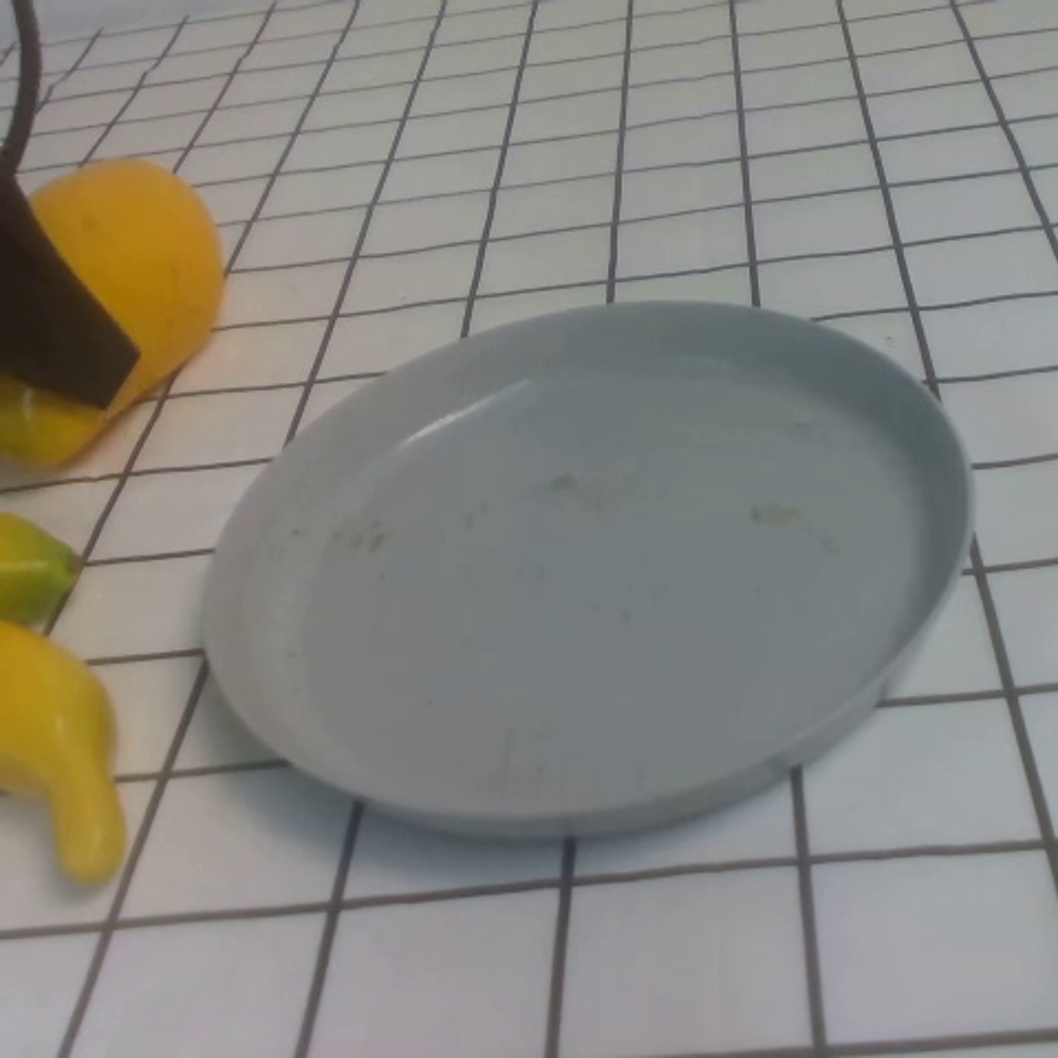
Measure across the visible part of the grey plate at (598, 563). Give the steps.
Actual span ≈ 19.6 cm
Opposite edges: (210, 569), (959, 569)
Apparent span = 959 - 210 = 749 px
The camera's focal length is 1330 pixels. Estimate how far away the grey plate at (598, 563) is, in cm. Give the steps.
Depth = focal length * actual span / apparent span = 1330 * 19.6 / 749 = 34.8 cm
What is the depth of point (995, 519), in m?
0.368
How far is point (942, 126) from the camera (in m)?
0.557
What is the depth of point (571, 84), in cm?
64.2
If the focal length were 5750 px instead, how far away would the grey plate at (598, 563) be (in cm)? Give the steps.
Depth = focal length * actual span / apparent span = 5750 * 19.6 / 749 = 150.5 cm
